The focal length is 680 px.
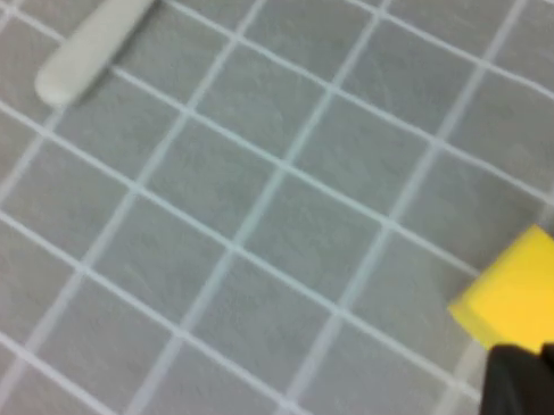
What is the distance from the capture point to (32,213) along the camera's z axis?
0.931 feet

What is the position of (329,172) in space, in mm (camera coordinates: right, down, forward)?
(21, -14, 280)

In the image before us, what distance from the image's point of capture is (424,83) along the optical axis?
28.9cm

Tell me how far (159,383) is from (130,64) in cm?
13.9

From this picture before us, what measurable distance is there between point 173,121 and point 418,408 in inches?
5.97

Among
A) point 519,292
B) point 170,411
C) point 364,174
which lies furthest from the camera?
point 364,174

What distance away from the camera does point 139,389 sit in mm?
260

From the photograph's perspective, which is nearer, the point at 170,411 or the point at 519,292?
the point at 519,292

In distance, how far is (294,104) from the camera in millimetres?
290

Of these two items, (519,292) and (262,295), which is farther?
(262,295)

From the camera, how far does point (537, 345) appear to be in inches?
8.68

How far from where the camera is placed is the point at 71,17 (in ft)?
1.018

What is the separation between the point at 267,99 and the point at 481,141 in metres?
0.089

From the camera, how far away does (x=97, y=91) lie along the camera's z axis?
29.8 centimetres

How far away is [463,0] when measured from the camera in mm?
300

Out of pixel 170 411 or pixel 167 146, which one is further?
pixel 167 146

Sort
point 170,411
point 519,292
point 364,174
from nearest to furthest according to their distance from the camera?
point 519,292 → point 170,411 → point 364,174

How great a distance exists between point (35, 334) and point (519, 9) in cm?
24.1

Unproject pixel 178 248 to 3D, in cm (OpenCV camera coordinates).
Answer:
(-4.0, 1.7, 27.5)

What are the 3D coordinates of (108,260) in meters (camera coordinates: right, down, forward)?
(-0.068, 0.022, 0.276)

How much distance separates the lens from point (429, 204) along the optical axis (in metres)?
0.273

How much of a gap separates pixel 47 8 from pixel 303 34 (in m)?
0.118

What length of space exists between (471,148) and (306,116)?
0.068 m
